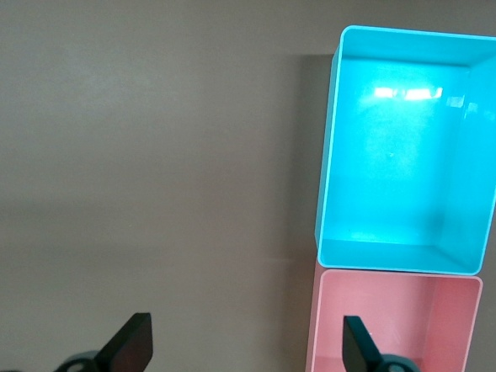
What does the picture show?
A bright blue bin and a pink bin sit next to each other on a grey surface, with dark gripper fingers at the bottom edge.
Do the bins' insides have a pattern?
No, plain and smooth
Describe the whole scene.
Two empty open bins, one blue and one pink, are on the right side of a plain grey-brown surface. The left side is bare apart from soft shadows. Two black gripper fingers reach in from the bottom, one of them over the pink bin.
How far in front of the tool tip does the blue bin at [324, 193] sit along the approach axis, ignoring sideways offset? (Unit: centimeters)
28.9 cm
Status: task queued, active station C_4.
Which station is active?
The active station is C_4.
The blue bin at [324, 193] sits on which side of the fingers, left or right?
Right
